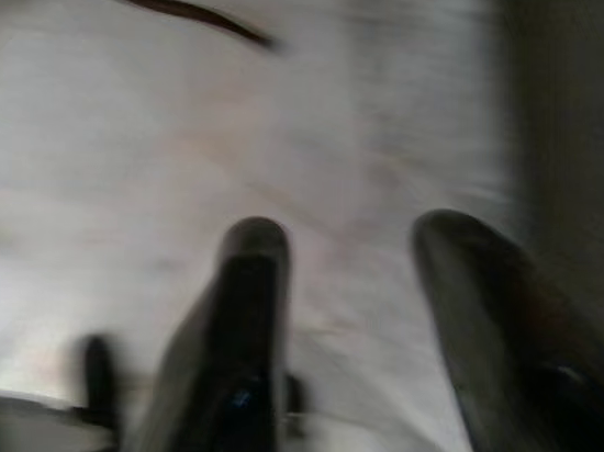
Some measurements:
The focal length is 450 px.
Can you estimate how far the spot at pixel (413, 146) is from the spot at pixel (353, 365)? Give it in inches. 15.4 inches
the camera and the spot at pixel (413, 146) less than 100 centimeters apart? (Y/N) Y
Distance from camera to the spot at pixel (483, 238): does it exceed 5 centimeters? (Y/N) Y
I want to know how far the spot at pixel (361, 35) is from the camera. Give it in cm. 81.4 centimeters
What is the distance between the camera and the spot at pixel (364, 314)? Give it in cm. 66.7 centimeters
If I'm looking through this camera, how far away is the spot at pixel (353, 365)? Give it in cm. 65.4 centimeters
